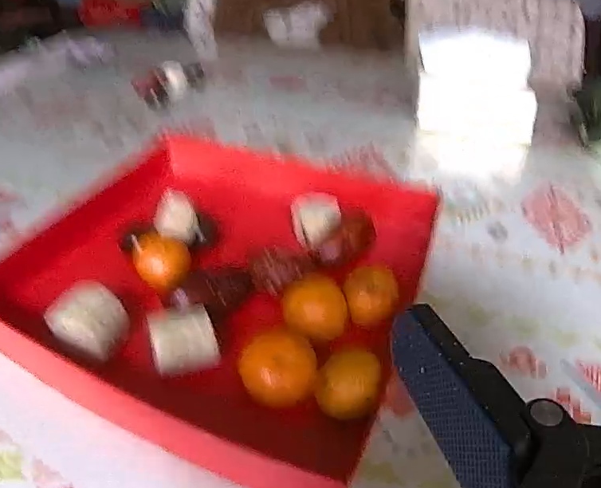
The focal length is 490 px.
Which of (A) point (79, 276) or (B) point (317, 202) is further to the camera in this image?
(B) point (317, 202)

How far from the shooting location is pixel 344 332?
0.268m

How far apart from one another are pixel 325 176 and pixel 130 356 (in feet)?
0.621

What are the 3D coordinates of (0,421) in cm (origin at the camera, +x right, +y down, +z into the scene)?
(-14.0, 9.5, 19.9)

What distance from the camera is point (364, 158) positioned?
1.461ft

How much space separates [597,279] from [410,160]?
0.680 feet

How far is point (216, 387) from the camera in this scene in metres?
0.233

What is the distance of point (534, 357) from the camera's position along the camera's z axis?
25.8 centimetres

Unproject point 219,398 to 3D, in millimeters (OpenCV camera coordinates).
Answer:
(-36, 75, 228)

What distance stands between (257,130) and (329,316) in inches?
11.52

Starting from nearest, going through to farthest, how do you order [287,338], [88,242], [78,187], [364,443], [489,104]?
[364,443] → [287,338] → [88,242] → [78,187] → [489,104]

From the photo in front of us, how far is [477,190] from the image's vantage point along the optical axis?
16.00 inches

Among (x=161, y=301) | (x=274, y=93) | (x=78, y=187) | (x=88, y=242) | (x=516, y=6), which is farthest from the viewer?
(x=516, y=6)

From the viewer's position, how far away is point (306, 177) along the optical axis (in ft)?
1.187

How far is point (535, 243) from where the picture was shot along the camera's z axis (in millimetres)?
345

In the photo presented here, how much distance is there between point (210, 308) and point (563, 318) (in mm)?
220

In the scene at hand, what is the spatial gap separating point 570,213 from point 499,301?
0.150m

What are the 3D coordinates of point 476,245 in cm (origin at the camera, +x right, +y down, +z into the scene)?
(12.9, 0.5, 34.2)

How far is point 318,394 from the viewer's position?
213 millimetres

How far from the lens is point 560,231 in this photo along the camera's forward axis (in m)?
0.359

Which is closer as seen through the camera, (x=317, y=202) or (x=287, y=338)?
(x=287, y=338)

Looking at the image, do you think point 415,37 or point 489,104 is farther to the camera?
point 415,37

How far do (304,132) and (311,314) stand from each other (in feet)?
0.931
